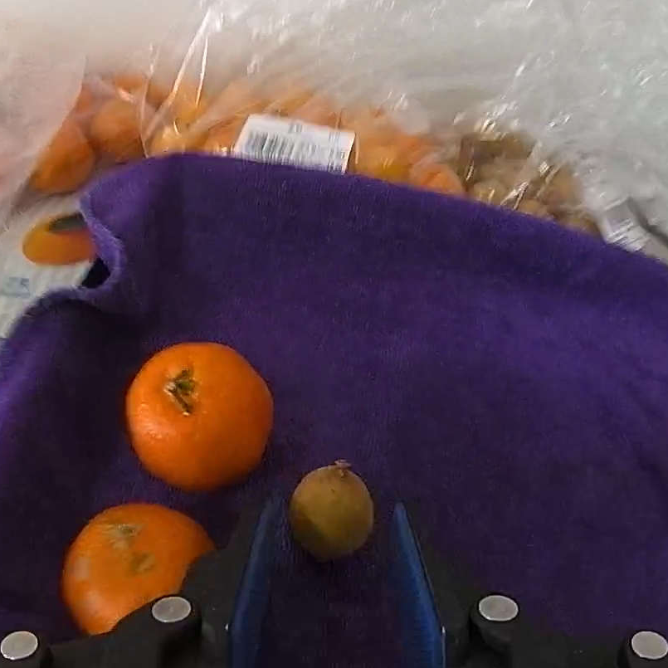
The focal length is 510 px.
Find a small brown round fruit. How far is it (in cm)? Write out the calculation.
Location: (329, 516)
Edges: (316, 470), (345, 555)
Size in pixels = √((345 - 316)² + (555 - 470)²) = 90 px
Actual size ≈ 2.4 cm
Depth = focal length · actual size / size in pixels = 510 · 2.4 / 90 = 13.6 cm
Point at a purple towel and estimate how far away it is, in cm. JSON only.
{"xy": [514, 373], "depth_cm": 19.2}
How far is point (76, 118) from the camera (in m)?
0.211
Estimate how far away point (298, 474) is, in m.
0.156
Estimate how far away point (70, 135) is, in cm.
21.1
